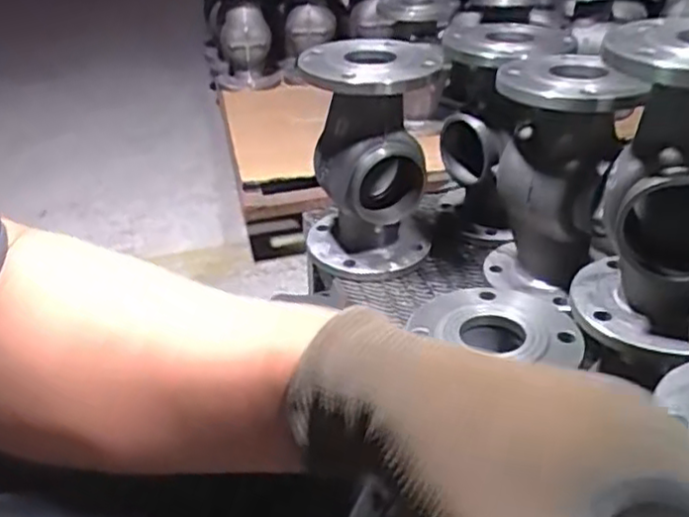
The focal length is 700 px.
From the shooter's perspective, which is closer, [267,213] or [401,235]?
[401,235]

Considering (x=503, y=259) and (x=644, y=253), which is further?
(x=503, y=259)

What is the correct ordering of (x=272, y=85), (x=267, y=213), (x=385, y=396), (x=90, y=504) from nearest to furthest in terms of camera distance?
(x=385, y=396)
(x=90, y=504)
(x=267, y=213)
(x=272, y=85)

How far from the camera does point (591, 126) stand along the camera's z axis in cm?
78.8

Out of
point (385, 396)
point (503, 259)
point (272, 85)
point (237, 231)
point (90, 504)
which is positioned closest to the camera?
point (385, 396)

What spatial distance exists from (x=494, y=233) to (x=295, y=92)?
0.941 meters

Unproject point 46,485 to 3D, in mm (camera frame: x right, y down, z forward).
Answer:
(-144, 110, 340)

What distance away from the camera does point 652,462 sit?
20.7 cm

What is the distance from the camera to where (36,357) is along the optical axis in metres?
0.311

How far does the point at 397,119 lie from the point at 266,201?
50.7 centimetres

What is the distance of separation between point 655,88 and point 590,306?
0.785 ft

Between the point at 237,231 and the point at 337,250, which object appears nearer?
the point at 337,250

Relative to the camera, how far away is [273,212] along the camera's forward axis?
1.317 meters

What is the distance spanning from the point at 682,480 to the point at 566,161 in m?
0.686

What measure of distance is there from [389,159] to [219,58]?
1.461 m

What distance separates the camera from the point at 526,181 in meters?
0.868

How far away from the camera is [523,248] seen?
926mm

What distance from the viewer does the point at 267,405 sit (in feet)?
0.856

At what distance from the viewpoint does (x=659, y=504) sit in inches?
8.36

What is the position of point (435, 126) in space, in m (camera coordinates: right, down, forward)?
(0.204, -0.297, 1.583)

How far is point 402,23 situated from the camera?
5.165 feet

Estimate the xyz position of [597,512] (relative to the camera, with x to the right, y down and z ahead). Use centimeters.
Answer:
(7.5, 7.5, 20.8)

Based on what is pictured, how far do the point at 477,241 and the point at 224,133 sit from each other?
1094 millimetres
